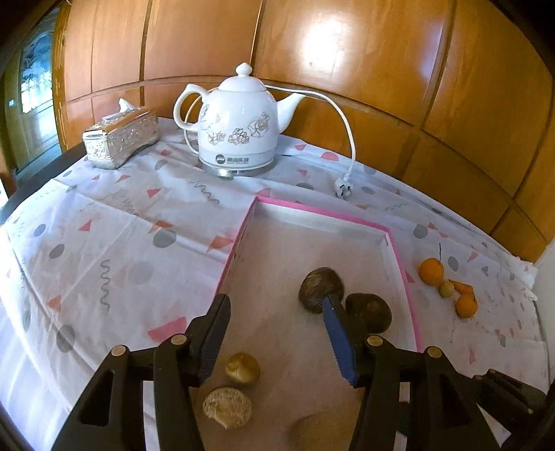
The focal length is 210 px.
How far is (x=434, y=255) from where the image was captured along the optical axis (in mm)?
296

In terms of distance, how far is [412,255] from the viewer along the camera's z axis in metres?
0.279

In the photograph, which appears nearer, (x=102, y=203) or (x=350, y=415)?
(x=350, y=415)

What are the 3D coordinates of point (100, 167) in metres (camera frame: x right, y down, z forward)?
(-0.382, -0.162, 0.328)

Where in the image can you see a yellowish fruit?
[322,432]

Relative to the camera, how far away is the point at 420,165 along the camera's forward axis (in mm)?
380

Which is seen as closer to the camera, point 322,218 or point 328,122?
point 322,218

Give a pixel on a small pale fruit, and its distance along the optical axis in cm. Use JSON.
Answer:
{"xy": [446, 288], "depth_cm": 22.8}

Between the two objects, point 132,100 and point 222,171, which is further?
point 132,100

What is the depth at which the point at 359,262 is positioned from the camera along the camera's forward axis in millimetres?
245

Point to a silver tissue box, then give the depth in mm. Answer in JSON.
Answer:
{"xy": [121, 137], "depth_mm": 312}

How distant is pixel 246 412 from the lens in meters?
0.104

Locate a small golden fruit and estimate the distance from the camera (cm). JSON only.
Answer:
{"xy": [242, 367], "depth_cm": 12.4}

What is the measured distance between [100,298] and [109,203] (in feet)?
0.578

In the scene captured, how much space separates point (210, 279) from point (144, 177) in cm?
25.4

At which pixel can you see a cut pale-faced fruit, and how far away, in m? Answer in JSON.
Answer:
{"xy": [227, 408], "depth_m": 0.102}

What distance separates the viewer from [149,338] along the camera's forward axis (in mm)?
145

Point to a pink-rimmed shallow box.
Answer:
(322, 209)

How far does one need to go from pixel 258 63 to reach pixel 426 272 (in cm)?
50.9

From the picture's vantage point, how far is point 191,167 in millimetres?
347

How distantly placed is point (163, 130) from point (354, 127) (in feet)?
1.547

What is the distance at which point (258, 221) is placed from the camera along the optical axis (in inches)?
10.44

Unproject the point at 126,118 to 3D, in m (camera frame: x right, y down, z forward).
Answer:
(-0.311, -0.257, 0.309)
